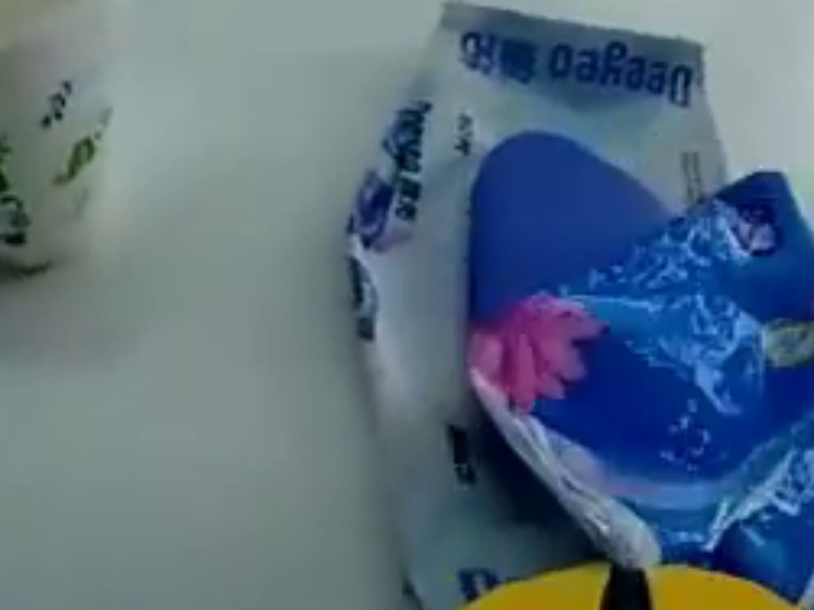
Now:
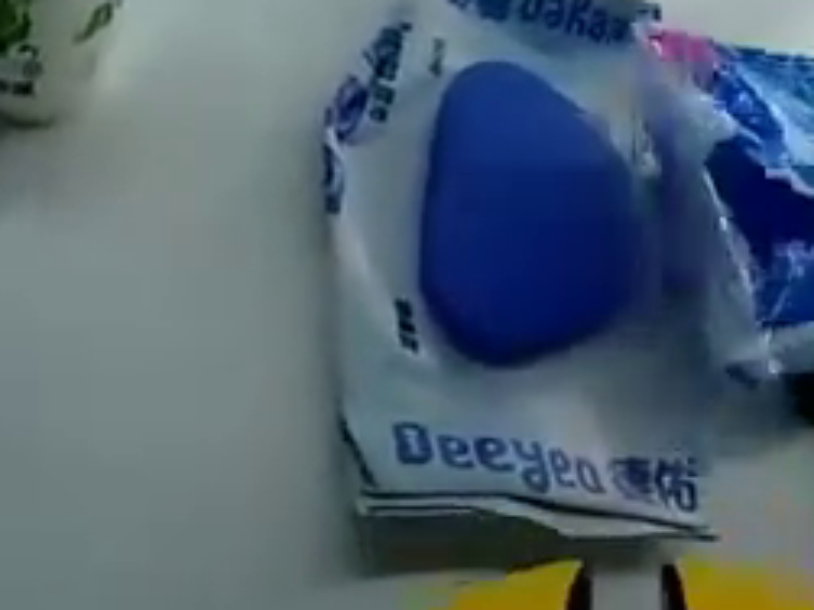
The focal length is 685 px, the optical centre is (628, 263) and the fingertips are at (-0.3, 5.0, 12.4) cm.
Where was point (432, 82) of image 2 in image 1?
[462, 163]
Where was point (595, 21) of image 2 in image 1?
[632, 68]
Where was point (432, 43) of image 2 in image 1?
[458, 120]
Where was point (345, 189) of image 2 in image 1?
[378, 308]
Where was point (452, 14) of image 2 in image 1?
[475, 81]
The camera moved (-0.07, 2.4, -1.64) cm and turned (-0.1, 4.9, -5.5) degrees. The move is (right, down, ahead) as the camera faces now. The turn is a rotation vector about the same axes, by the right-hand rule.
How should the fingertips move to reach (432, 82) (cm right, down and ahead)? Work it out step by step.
In image 1: (462, 163)
Lens distortion: too large to triangulate
Estimated depth ≈ 22.2 cm
Right of the camera ≈ -6.7 cm
Down from the camera ≈ -6.2 cm
Offset = (right, down, depth) - fingertips = (-6.7, -6.2, 22.2) - (-0.3, 5.0, 12.4) = (-6.4, -11.2, 9.8) cm
If I closed now, would that point be between the fingertips? no
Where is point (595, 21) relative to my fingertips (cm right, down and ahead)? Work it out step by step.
In image 1: (632, 68)
Lens distortion: too large to triangulate
Estimated depth ≈ 26.4 cm
Right of the camera ≈ -1.3 cm
Down from the camera ≈ -9.8 cm
Offset = (right, down, depth) - fingertips = (-1.3, -9.8, 26.4) - (-0.3, 5.0, 12.4) = (-1.0, -14.8, 14.0) cm
If I closed now, would that point be between the fingertips? no
